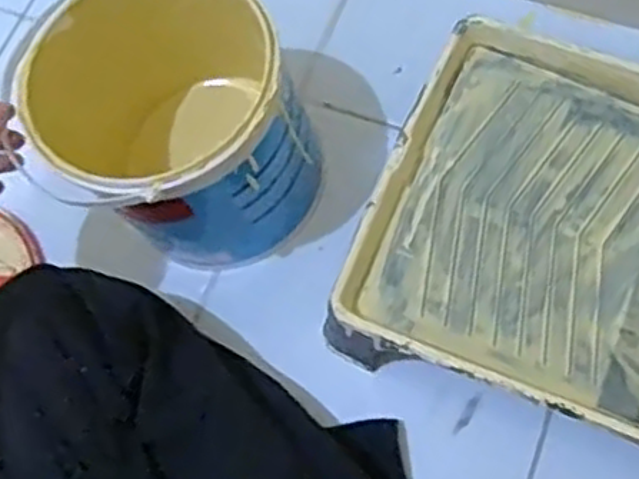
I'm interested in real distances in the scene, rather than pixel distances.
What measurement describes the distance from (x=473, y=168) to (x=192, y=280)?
0.255 m

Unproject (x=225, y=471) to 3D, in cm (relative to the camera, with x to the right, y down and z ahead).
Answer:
(-6.2, 15.8, 62.5)

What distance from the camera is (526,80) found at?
0.709m

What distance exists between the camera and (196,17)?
72.0 centimetres

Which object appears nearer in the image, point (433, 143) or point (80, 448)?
point (80, 448)

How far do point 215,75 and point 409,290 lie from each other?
0.891ft

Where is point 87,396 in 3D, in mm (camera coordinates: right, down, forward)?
(-153, 105, 624)

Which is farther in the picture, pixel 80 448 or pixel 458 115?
pixel 458 115

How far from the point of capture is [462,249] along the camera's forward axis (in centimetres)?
67.3

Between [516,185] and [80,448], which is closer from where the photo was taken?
[80,448]

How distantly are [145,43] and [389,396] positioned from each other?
341 mm

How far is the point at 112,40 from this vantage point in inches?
27.00

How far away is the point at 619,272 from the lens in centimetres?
65.5

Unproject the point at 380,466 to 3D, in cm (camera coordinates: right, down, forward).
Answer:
(4.9, 17.1, 67.0)

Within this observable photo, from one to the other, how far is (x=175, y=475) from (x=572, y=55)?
17.08 inches

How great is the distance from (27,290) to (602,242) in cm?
42.2

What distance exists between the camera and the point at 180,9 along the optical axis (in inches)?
27.66

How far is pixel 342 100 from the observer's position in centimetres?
78.1

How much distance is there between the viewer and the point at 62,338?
2.060 ft

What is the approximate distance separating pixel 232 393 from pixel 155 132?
26.7cm

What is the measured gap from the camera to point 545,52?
26.91 inches
